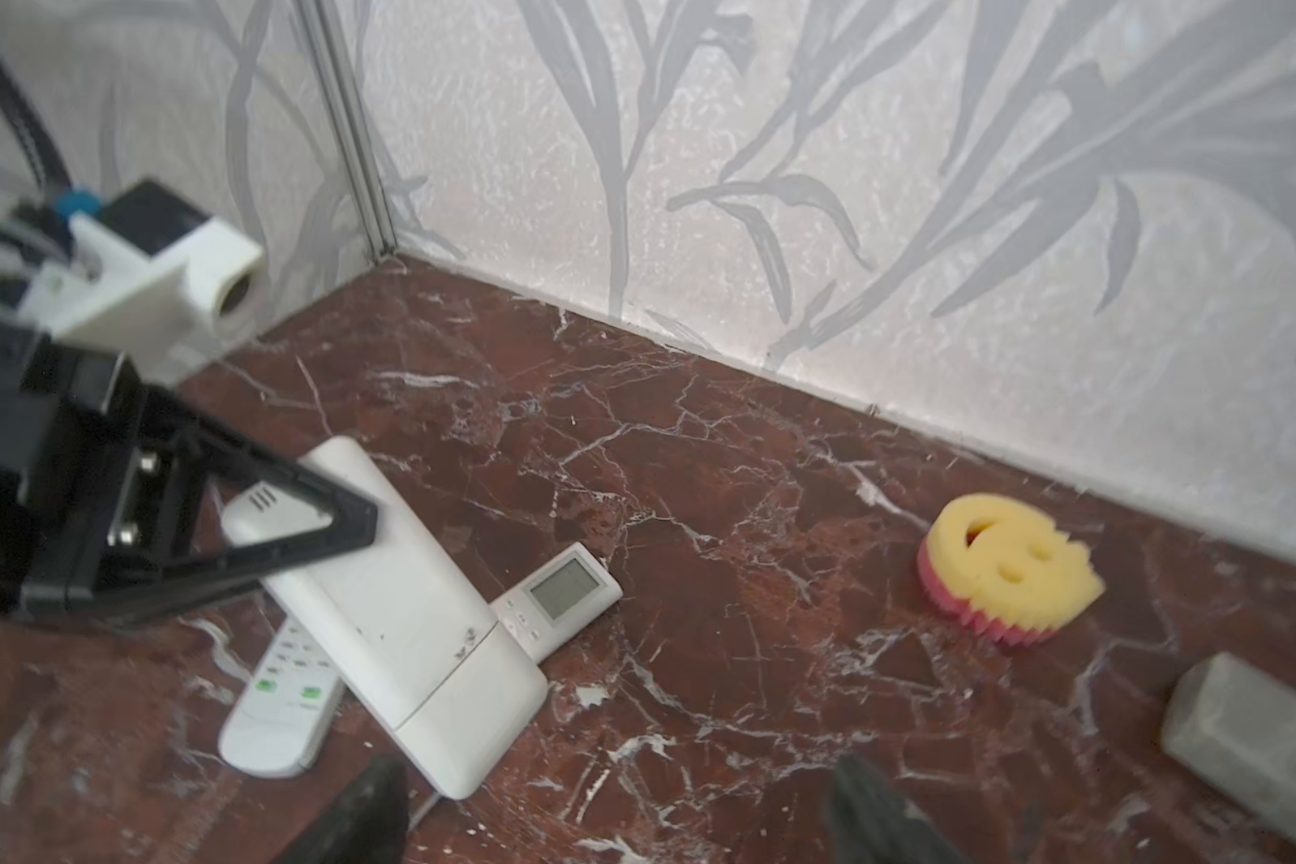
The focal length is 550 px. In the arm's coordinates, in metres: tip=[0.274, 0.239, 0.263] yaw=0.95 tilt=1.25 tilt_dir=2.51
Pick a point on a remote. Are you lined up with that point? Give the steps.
Remote: pixel (407, 616)
Where the gripper would land if lowered vertically: below the image
Gap right in the image: about -0.068 m
Gap up in the image: about 0.072 m
Image right, in the arm's axes = (cos(yaw), sin(yaw)) = (cos(0.95), sin(0.95)) = (0.582, 0.813)
Image up, in the arm's axes = (-sin(yaw), cos(yaw)) = (-0.813, 0.582)
Move = gap right * image right + gap up * image up = -0.068 * (0.582, 0.813) + 0.072 * (-0.813, 0.582) = (-0.098, -0.013) m
Goal = tip + move = (0.274, 0.239) + (-0.098, -0.013) = (0.176, 0.226) m
Length of the move = sqrt((-0.098)^2 + (-0.013)^2) = 0.099 m
Lined up (within 0.02 m)? 0.099 >= 0.02, so no
